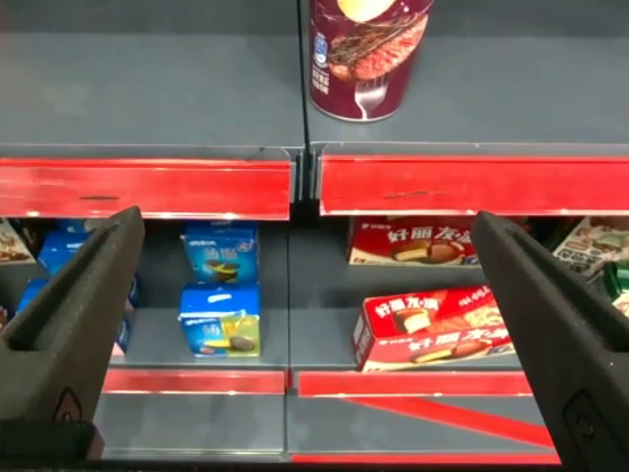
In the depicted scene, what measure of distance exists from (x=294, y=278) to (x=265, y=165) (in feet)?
1.427

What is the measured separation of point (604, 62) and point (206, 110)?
1.021ft

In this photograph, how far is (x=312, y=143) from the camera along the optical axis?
0.280m

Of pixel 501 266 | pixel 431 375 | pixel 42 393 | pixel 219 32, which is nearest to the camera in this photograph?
pixel 42 393

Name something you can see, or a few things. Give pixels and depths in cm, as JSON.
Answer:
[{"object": "maroon crisp can", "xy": [367, 53], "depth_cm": 25.7}]

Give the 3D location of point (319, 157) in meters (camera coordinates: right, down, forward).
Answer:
(0.002, -0.050, 0.275)

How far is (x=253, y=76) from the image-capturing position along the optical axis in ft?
1.047

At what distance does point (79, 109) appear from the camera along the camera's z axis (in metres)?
0.288

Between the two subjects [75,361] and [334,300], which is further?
[334,300]

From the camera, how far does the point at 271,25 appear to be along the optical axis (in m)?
0.365

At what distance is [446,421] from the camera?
93.2 cm

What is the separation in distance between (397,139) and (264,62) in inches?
5.01

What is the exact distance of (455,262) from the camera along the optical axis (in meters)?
0.717

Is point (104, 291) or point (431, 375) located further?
point (431, 375)

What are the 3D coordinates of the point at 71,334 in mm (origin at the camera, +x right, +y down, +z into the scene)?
(-45, 18, 76)

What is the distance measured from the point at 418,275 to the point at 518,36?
0.410 m

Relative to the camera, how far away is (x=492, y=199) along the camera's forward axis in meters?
0.296

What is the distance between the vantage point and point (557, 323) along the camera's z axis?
0.296 feet
